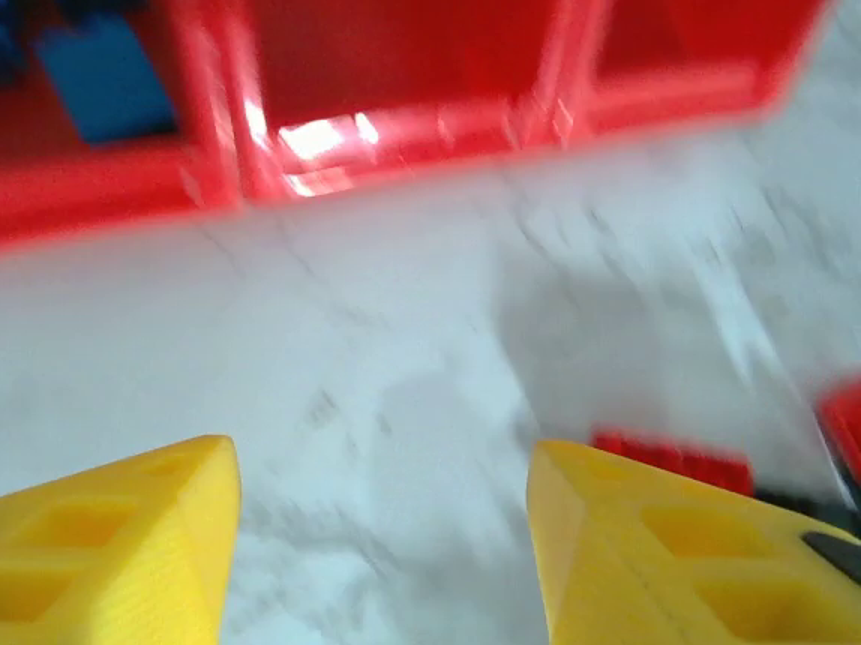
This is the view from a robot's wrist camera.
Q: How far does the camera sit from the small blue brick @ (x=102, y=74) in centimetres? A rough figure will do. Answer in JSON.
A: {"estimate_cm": 20}
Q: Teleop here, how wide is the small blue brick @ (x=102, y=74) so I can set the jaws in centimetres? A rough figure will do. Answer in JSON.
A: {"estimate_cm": 3}
